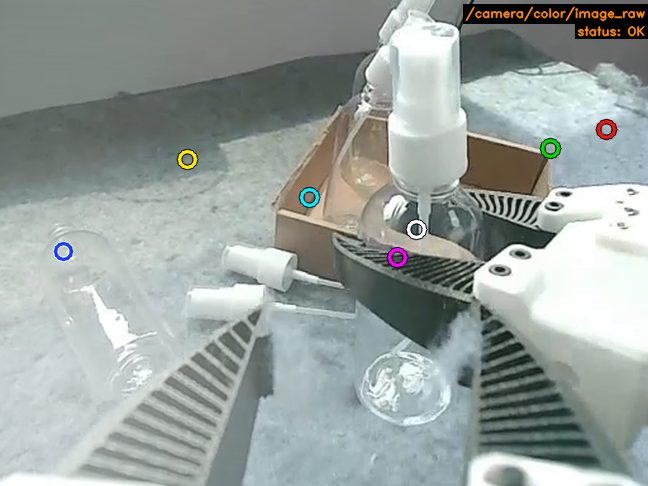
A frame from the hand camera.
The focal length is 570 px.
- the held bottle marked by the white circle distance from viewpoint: 7.0 inches
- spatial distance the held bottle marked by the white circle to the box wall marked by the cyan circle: 8.5 inches
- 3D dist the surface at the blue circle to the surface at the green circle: 15.7 inches
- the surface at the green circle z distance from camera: 19.8 inches
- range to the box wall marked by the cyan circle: 15.3 inches
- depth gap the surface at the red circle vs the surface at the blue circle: 8.2 inches
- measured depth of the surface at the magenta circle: 6.6 inches
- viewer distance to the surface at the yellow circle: 16.7 inches
